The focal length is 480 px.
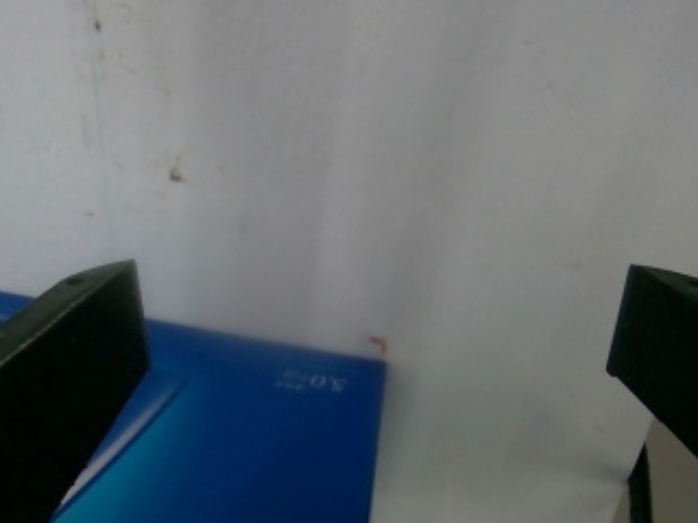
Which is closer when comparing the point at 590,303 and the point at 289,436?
the point at 289,436

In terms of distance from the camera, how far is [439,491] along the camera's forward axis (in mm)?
286

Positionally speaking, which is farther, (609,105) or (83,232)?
(83,232)

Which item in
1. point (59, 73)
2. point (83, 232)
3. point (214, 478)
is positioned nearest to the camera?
point (214, 478)

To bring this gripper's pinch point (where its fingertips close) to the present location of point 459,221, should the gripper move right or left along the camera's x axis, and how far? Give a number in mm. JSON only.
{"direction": "right", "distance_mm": 47}

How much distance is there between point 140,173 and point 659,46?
0.237m

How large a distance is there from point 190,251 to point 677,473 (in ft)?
0.945

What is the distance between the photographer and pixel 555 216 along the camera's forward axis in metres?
0.219

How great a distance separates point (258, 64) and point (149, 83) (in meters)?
0.055

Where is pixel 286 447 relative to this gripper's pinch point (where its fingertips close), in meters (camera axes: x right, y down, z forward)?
(-0.030, 0.069, 0.079)

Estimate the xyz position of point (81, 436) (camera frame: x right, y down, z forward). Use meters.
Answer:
(-0.042, 0.028, 0.073)

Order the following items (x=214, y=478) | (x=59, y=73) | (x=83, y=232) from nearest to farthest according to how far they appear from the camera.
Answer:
(x=214, y=478), (x=59, y=73), (x=83, y=232)

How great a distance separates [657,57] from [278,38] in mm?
155

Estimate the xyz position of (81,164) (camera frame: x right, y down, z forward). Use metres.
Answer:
(-0.139, -0.051, 0.240)

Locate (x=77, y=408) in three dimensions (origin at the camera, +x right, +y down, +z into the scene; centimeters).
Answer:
(-4.2, 2.3, 7.1)

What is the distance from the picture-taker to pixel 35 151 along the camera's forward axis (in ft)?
0.789

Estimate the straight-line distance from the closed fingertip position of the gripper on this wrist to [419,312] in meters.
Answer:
0.136

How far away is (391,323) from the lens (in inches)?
9.80

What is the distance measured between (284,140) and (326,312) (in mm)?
91

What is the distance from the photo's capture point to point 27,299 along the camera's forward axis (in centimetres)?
27.1

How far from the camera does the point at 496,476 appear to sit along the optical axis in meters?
0.277

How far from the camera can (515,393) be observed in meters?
0.255

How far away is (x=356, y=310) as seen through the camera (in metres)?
0.249

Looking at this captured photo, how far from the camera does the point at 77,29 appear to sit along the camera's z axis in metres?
0.216

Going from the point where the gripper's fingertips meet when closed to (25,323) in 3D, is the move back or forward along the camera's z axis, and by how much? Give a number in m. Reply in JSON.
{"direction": "back", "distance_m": 0.046}

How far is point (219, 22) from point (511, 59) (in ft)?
0.417

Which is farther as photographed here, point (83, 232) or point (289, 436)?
point (83, 232)
